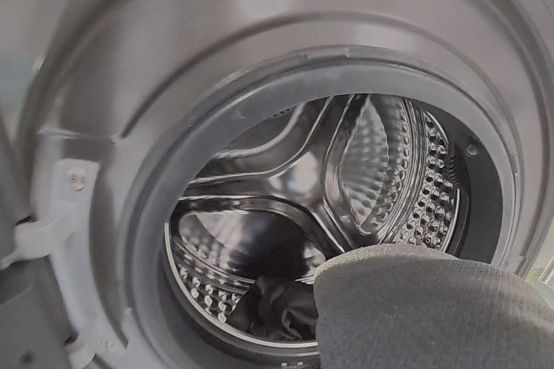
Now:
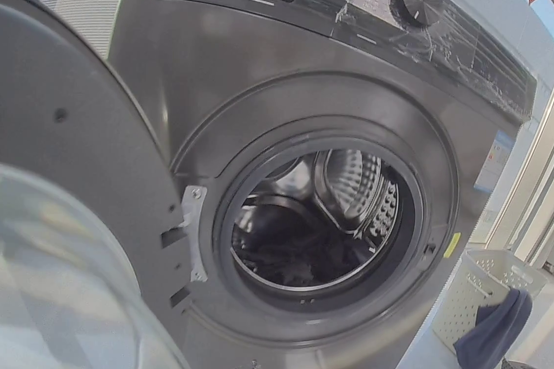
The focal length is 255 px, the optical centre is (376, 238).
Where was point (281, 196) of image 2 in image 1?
[277, 199]
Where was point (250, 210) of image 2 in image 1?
[231, 217]
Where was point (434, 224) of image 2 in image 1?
[514, 251]
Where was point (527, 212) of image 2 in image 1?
hidden
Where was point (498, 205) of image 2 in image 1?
hidden
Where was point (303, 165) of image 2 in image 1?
[310, 156]
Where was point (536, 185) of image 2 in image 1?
hidden
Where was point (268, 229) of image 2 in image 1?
[256, 245]
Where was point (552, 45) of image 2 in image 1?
out of view
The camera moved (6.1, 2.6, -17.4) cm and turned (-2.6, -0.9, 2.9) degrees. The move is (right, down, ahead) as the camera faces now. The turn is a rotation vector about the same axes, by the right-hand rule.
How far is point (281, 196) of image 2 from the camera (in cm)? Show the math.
Match in image 1: (277, 199)
Lens distortion: small
Corrected for the turn = (277, 199) rotated by (2.6, 0.9, -2.9) degrees = (279, 192)
Disparity in y = 192 − 196 = -4 px, too small to triangulate
Depth ≈ 57.6 cm
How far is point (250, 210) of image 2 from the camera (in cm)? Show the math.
Match in image 1: (231, 217)
Lens distortion: too large to triangulate
Depth ≈ 57.0 cm
